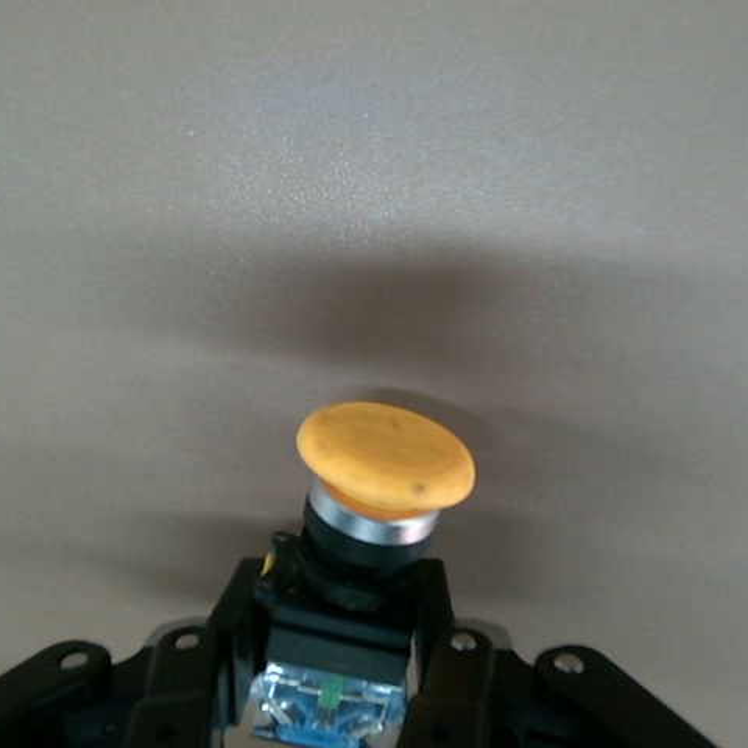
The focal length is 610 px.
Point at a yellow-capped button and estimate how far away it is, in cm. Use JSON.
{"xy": [385, 460], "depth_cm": 12.4}
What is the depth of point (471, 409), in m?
0.173
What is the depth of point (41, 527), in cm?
18.7
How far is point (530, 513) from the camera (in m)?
0.179
